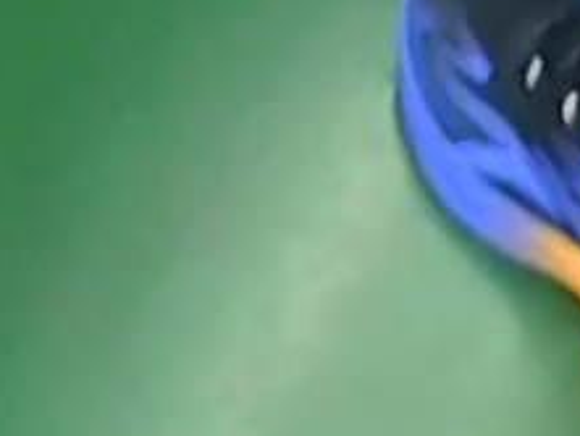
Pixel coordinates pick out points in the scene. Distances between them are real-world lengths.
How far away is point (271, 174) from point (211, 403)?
9.5 cm

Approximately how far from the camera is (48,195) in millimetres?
663

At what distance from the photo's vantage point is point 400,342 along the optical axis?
632 millimetres

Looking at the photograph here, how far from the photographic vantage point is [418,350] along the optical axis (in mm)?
629

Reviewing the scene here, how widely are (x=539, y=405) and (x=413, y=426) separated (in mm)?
48

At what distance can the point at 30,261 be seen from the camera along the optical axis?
2.142ft

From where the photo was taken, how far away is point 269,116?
0.673m

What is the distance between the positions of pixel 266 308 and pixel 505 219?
105mm

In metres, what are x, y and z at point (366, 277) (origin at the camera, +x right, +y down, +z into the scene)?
(0.030, 0.023, 0.646)

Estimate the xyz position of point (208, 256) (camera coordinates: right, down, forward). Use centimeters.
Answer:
(-3.1, 1.5, 65.6)

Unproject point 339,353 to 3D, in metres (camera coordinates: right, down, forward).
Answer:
(0.019, 0.051, 0.634)

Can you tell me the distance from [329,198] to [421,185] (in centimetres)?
3.8

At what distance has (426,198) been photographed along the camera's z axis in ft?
2.124

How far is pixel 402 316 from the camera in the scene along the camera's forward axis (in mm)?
636

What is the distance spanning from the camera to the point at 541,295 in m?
0.625

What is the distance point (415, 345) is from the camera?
63.0 centimetres

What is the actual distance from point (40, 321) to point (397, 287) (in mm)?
136

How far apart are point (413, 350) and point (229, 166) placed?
107 millimetres
